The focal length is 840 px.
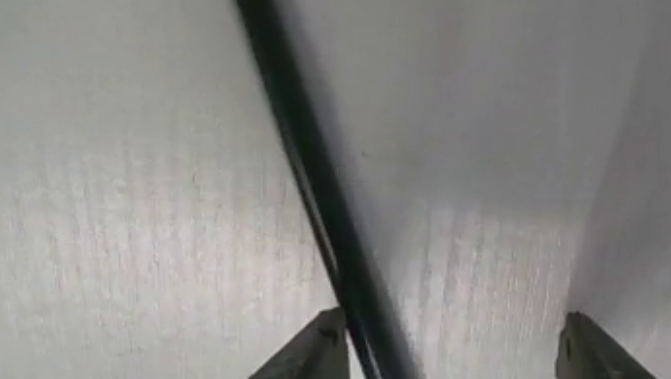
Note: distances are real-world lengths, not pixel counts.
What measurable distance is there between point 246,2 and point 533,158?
1.97 inches

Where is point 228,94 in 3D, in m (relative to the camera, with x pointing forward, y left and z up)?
(0.138, 0.016, 0.015)

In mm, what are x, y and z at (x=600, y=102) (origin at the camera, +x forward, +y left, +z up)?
(125, -41, 13)

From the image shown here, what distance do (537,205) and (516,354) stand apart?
0.104 ft

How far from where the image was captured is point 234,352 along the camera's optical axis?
163 millimetres

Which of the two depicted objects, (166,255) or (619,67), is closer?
(619,67)

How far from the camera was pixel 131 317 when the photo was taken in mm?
164

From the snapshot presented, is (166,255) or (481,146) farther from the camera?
(166,255)

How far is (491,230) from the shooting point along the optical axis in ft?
0.46

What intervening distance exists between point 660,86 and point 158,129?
8.0 centimetres

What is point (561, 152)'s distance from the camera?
5.13 inches

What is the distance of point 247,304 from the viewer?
15.7 cm

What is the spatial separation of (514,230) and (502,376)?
0.03m

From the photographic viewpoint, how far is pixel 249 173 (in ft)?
0.47

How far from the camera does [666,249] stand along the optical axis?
134 millimetres

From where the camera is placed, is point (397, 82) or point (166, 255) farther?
point (166, 255)

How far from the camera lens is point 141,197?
0.15 m

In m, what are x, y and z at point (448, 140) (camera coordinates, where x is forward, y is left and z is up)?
(0.133, -0.018, 0.008)

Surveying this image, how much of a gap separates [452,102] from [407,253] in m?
0.03

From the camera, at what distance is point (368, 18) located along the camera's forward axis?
5.00 inches

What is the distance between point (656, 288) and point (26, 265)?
11.4 cm
